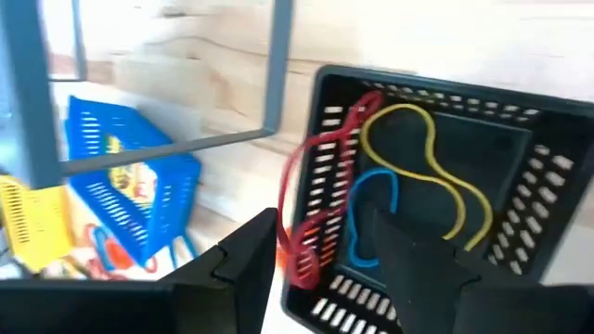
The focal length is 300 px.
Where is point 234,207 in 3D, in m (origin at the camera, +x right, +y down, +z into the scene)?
(-0.058, 0.036, 0.280)

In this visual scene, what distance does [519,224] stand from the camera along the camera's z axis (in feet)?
0.458

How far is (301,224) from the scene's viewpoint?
170mm

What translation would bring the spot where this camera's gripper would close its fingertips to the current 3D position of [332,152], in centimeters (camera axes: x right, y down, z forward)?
(0.9, -2.7, 6.1)

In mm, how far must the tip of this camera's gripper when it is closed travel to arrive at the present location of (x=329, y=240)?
100

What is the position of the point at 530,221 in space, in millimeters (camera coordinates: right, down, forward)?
(103, 23, 131)

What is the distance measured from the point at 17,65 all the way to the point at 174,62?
0.643ft

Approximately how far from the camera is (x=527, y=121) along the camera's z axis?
140 mm

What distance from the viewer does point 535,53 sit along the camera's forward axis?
142 millimetres

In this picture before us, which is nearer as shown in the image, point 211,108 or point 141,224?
point 211,108

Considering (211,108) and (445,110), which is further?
(211,108)

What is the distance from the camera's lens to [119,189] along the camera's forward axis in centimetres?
34.2

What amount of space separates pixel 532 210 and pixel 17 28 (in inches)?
8.23

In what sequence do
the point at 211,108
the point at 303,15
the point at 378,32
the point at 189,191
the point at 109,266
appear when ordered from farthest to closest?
the point at 109,266
the point at 189,191
the point at 211,108
the point at 303,15
the point at 378,32

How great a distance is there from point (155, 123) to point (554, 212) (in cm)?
33.1

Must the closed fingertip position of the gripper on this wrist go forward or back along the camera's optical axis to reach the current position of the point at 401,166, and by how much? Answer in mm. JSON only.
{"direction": "forward", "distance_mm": 76}

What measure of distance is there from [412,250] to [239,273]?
4.3 centimetres

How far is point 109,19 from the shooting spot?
32.8cm

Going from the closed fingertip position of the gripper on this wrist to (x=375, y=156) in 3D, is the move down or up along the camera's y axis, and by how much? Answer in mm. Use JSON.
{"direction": "up", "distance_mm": 26}

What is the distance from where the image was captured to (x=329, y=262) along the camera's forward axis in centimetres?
21.3

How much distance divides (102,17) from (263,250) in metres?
0.381

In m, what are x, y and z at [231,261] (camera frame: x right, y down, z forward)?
(-0.015, 0.021, 0.067)

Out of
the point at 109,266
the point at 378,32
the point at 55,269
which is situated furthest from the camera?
the point at 55,269

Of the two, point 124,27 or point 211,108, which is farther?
point 124,27

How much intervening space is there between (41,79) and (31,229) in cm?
50.1

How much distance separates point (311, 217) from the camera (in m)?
0.176

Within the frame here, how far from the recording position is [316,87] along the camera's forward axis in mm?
145
